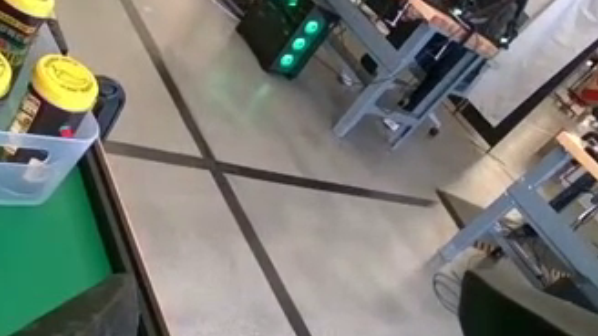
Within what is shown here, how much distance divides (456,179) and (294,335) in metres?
2.536

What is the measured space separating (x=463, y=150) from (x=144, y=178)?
334.7 cm

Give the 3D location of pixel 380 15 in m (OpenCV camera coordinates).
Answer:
(0.451, -0.870, 3.514)

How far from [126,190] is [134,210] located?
0.290 ft

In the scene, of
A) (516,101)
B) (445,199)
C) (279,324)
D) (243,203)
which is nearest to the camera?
(279,324)

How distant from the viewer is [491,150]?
533.5 cm

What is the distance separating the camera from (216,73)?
2989 mm

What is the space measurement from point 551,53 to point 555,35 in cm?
13.7

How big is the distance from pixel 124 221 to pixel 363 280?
6.646ft

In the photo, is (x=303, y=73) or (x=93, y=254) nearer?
(x=93, y=254)

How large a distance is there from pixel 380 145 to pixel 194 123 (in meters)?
1.565

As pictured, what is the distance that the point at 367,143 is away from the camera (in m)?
3.605

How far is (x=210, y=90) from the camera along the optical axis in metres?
2.822

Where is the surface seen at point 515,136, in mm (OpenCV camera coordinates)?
(1938, -280, 5620)

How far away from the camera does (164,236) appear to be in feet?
6.042

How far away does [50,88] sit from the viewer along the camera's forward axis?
41.2cm

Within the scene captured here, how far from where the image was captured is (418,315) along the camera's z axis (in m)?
2.515

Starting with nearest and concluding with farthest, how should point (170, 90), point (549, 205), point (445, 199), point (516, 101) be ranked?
point (170, 90) < point (549, 205) < point (445, 199) < point (516, 101)

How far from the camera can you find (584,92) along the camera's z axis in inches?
203.54

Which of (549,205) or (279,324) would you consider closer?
(279,324)

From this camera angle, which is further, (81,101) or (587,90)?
(587,90)

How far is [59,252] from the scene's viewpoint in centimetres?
44.5

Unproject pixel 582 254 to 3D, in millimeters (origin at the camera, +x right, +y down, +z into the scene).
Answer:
(1241, 387, 2728)
